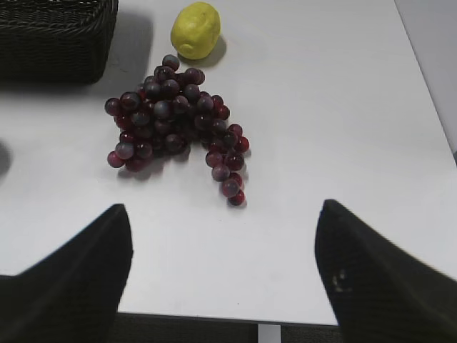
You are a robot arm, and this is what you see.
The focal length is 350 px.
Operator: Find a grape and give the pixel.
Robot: (x=176, y=121)
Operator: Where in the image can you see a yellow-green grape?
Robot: I can't tell, because I don't see any yellow-green grape.
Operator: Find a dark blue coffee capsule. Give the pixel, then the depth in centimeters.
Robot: This photo doesn't show any dark blue coffee capsule.
